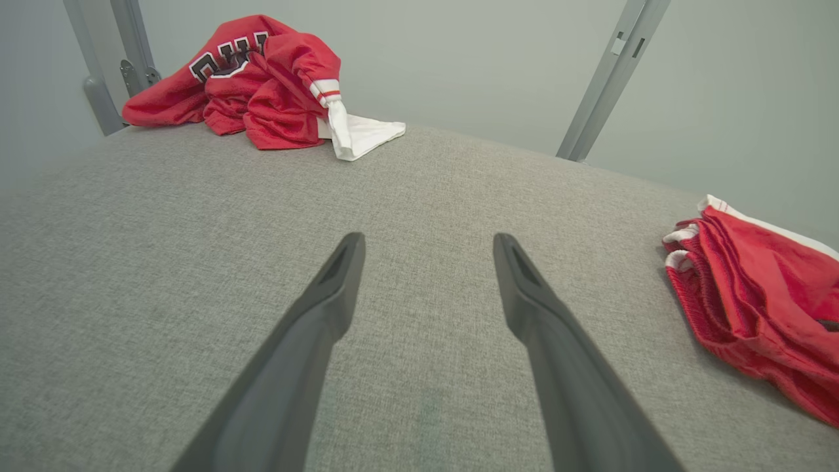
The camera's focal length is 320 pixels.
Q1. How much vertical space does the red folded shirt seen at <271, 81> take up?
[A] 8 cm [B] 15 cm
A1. [A]

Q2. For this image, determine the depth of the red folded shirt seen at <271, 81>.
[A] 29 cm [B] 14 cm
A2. [A]

